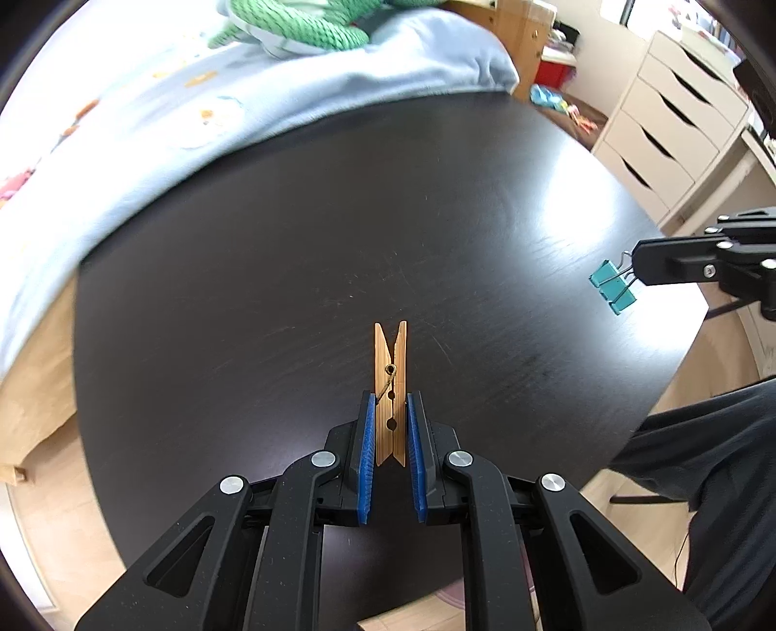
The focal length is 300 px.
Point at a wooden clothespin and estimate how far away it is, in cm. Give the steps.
Location: (389, 371)
Edges: (375, 393), (406, 393)
Span in pixels = 406 − 375 = 31 px
Real span ≈ 1.2 cm
Depth = focal length × real span / span in pixels = 300 × 1.2 / 31 = 11.6 cm
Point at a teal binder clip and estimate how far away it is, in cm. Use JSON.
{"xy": [607, 279], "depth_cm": 11.7}
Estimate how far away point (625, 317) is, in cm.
17.6
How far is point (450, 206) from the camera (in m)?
0.204
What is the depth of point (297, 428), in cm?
14.7
